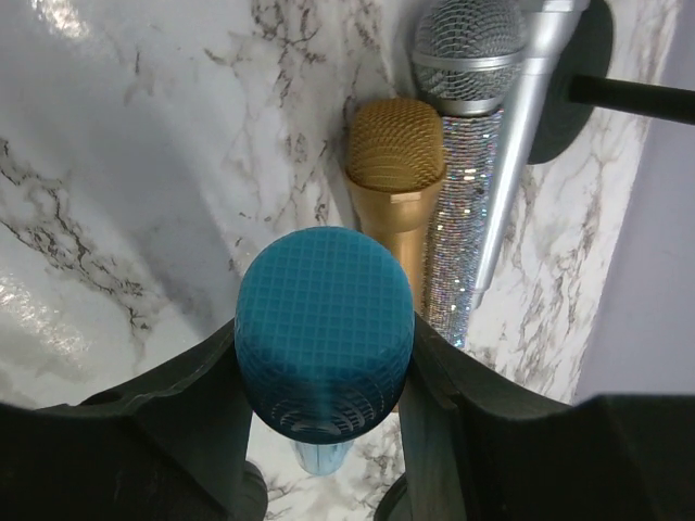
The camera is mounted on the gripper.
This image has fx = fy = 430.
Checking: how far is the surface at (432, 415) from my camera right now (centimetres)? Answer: 7.8 centimetres.
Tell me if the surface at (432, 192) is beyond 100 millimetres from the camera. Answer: Yep.
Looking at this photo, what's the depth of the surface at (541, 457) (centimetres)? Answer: 4.4 centimetres.
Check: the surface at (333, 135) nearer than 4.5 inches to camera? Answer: Nope.
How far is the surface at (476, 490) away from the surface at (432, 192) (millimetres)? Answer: 151 millimetres.
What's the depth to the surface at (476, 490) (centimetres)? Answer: 6.2 centimetres.
